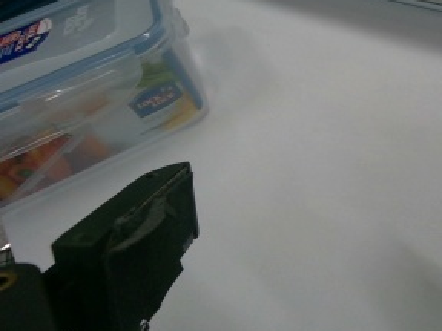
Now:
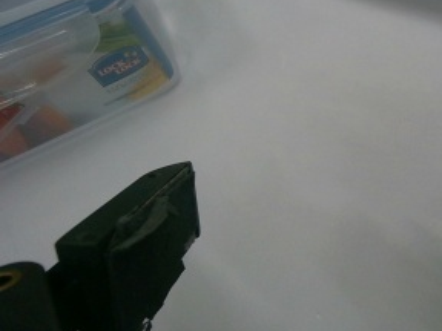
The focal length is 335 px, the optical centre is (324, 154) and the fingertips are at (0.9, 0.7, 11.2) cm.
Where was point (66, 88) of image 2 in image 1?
[109, 120]
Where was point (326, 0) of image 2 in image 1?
[344, 36]
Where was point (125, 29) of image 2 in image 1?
[162, 67]
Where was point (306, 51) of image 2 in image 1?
[325, 82]
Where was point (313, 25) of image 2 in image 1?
[333, 59]
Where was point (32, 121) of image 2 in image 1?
[77, 150]
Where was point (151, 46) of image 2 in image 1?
[184, 82]
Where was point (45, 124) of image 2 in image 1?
[88, 152]
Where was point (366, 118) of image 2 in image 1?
[380, 144]
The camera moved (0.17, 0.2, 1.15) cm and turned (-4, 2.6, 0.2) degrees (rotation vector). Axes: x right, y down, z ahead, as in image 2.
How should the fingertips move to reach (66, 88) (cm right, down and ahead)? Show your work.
In image 1: (109, 120)
Lens distortion: small
Corrected for the turn = (109, 120) rotated by (4, -2.6, -0.2) degrees = (84, 96)
Disparity in x = 84 - 66 = 18 px
Pixels from centre = 84 - 324 = -240 px
Depth = (focal length * move right - pixels from centre * move ahead) / disparity = (335 * 0.17 - (-240) * 1.15) / 18 = (56.95 - (-276)) / 18 = 332.95 / 18 = 18.5 cm
Right of the camera: about -14.4 cm
Down from the camera: about -3.7 cm
Offset = (right, down, depth) - fingertips = (-14.4, -3.7, 18.5) - (0.9, 0.7, 11.2) = (-15.3, -4.4, 7.3) cm
Between the fingers? no
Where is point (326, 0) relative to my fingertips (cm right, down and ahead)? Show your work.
In image 1: (344, 36)
Lens distortion: small
Corrected for the turn = (344, 36) rotated by (4, -2.6, -0.2) degrees = (329, 9)
Disparity in y = 9 - 0 = 9 px, too small to triangulate
Depth: about 24.1 cm
Right of the camera = (x - centre x) * depth / focal length = (326 - 324) * 24.1 / 335 = 0.1 cm
Down from the camera = (y - centre y) * depth / focal length = (0 - 154) * 24.1 / 335 = -11.1 cm
Offset = (right, down, depth) - fingertips = (0.1, -11.1, 24.1) - (0.9, 0.7, 11.2) = (-0.8, -11.8, 12.9) cm
Between the fingers? no
